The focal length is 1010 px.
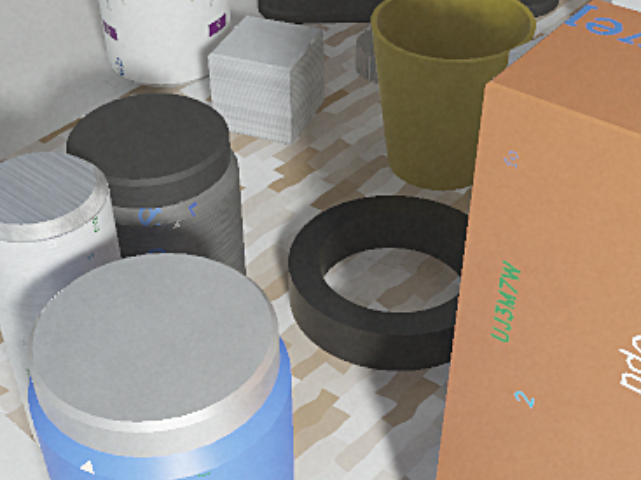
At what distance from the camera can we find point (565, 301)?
275 millimetres

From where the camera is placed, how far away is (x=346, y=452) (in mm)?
439

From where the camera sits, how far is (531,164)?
0.26 m

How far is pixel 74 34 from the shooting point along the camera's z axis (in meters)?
0.74

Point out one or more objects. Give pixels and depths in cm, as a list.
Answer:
- jar (170, 454): 28.1 cm

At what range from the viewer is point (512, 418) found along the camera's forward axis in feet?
1.03

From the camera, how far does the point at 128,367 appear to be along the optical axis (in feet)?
0.95

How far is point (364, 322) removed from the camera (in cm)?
46.9
